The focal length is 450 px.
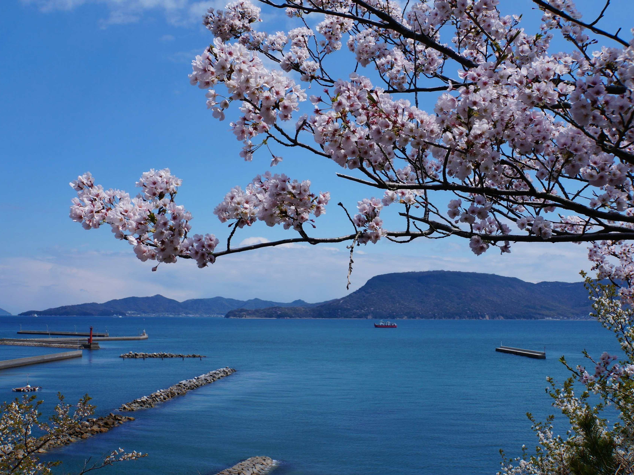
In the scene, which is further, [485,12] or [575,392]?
[575,392]

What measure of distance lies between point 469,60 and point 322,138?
266 cm

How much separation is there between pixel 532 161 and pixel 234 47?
121 inches

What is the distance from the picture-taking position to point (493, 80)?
3.77 m

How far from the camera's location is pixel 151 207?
395 cm

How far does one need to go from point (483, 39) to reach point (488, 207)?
119 inches

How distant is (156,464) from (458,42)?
67.6 ft

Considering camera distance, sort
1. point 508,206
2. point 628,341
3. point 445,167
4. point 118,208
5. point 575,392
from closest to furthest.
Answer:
point 445,167
point 118,208
point 508,206
point 628,341
point 575,392

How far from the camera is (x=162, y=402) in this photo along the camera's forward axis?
32403 mm

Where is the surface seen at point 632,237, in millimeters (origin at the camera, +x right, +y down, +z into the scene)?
(2515, -3, 3710)

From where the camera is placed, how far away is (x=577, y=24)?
12.6ft

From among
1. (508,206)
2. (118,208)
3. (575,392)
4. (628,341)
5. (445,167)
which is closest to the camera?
(445,167)

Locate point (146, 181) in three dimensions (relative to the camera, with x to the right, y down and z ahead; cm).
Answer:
(-152, -50, 398)

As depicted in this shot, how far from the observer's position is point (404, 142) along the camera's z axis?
3687 millimetres

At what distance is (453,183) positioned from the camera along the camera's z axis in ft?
12.1

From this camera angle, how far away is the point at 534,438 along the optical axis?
83.0 ft

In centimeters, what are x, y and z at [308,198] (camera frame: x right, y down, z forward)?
(-8, -34, 393)

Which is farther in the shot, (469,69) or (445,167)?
(469,69)

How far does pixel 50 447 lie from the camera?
21358 millimetres

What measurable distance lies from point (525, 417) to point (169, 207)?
3270 centimetres

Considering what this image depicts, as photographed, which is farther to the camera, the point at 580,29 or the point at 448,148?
the point at 580,29

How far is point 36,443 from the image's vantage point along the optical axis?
9.65 metres

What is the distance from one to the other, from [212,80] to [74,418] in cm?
978
